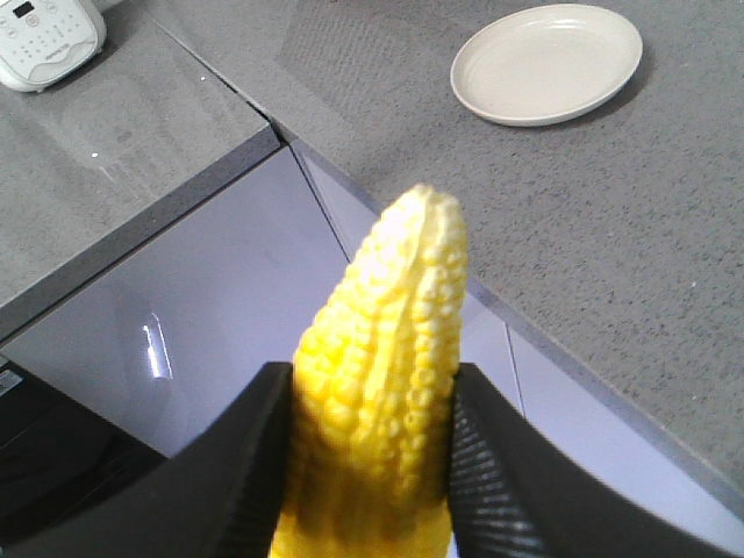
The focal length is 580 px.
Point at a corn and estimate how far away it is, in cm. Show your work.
Location: (378, 351)
Endpoints: (294, 368), (452, 377)
Size in the image = √((452 - 294)² + (377 - 368)²) = 158 px
Real size ≈ 2.9 cm
Distance from the camera = focal length · real size / size in the image = 580 · 2.9 / 158 = 10.6 cm
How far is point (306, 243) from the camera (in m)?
0.823
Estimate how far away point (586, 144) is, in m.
0.564
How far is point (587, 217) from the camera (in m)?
0.505
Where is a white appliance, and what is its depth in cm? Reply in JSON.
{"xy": [50, 37], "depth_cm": 90.6}
